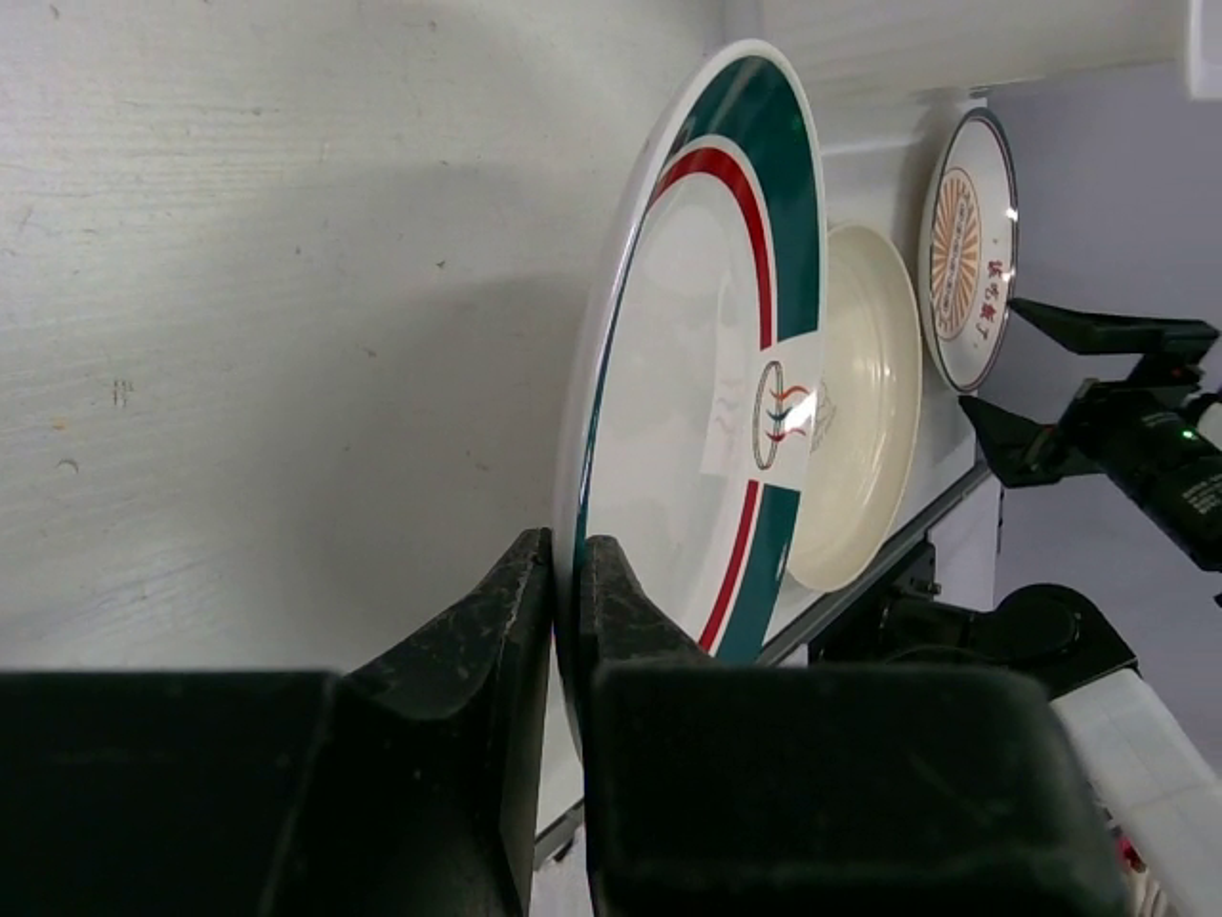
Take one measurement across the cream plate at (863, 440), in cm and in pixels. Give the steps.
Physical size ~ 19.9 cm
Edge pixels: (841, 588), (885, 237)
Apparent size = sqrt((885 - 841)**2 + (588 - 237)**2) = 354 px
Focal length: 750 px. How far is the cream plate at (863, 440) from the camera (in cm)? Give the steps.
Depth = focal length * physical size / apparent size = 750 * 19.9 / 354 = 42.2 cm
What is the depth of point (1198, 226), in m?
0.576
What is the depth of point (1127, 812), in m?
0.394
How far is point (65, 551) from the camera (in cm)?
16.8
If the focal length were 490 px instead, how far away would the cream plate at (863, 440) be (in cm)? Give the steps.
Depth = focal length * physical size / apparent size = 490 * 19.9 / 354 = 27.5 cm
